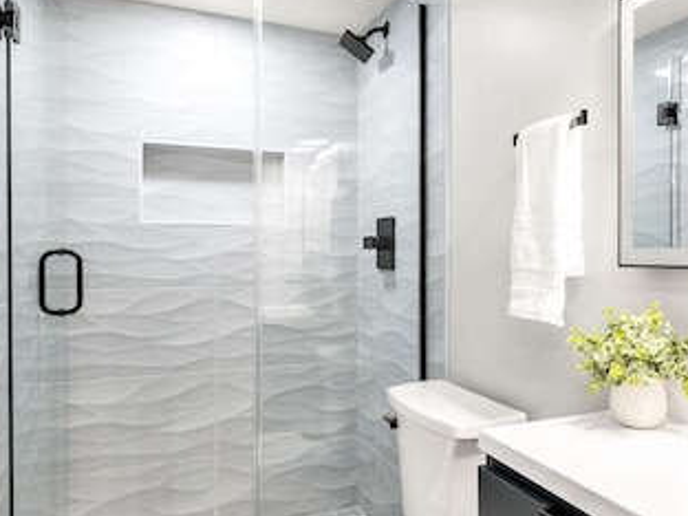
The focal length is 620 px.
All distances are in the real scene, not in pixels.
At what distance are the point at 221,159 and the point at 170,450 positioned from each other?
1335 mm

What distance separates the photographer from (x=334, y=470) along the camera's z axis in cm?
247

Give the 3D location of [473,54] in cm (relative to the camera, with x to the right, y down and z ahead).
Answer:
(43, -67, 202)

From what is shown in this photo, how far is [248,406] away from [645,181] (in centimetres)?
216

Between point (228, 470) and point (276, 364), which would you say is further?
point (228, 470)

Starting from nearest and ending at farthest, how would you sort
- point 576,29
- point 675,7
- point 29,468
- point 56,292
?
point 675,7
point 576,29
point 29,468
point 56,292

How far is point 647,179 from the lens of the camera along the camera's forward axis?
1.29m

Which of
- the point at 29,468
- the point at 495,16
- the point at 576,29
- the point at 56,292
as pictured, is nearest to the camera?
the point at 576,29

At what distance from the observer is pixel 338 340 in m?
2.48

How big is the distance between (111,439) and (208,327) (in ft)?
2.03

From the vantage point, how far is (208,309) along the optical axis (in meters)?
2.95

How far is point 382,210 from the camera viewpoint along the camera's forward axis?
2.44m

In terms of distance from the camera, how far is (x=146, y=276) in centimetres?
289

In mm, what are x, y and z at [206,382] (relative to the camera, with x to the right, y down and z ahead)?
(-608, 569, 2934)

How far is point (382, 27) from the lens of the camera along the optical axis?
8.34ft

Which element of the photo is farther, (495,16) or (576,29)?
(495,16)

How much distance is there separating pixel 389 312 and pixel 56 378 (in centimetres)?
138

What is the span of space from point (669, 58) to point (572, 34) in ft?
1.23

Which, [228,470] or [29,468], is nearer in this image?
[29,468]

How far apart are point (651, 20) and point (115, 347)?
245 cm

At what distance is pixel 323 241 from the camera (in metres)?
2.41

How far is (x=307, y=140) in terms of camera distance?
2.40 meters

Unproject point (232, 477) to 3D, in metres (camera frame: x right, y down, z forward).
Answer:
(-0.49, 1.01, 2.94)
